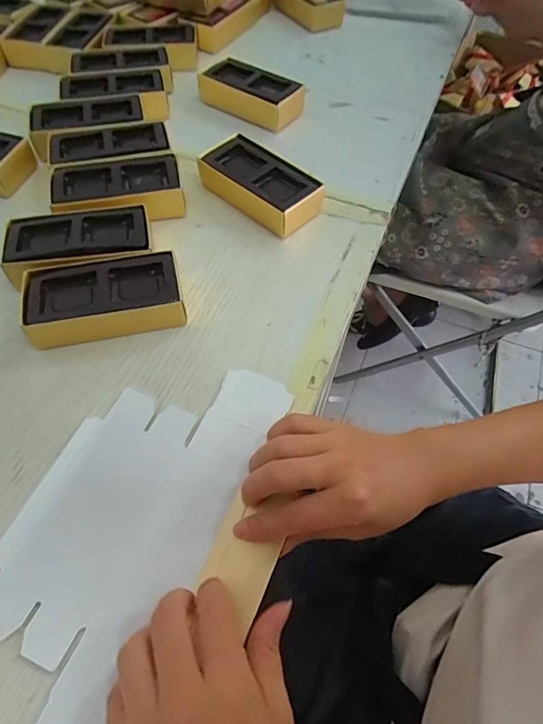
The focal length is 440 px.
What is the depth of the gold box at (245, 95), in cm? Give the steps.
Opposite edges: (200, 73), (301, 113)
Actual size ≈ 12.3 cm
Apparent size = √((301 − 200)² + (113 − 73)²) = 109 px
Depth = focal length × actual size / apparent size = 440 × 12.3 / 109 = 49.7 cm
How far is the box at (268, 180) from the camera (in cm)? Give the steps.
Opposite edges: (210, 149), (314, 218)
Actual size ≈ 11.8 cm
Apparent size = √((314 − 210)² + (218 − 149)²) = 125 px
Depth = focal length × actual size / apparent size = 440 × 11.8 / 125 = 41.5 cm
